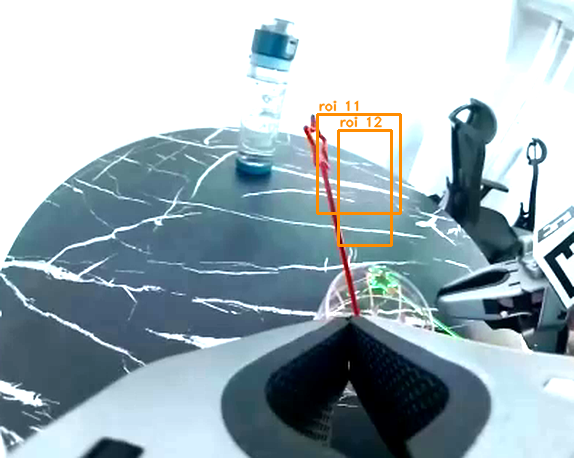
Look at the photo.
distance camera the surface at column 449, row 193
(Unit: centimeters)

The depth is 94.2 cm.

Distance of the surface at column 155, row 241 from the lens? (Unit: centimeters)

Close to 27.7 cm.

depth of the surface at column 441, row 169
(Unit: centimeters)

Estimated at 149.0 cm.

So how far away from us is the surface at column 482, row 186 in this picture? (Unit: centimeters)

The camera is 104.5 cm from the surface at column 482, row 186.

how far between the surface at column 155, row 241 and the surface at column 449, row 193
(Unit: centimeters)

About 123.1 cm, straight-line.

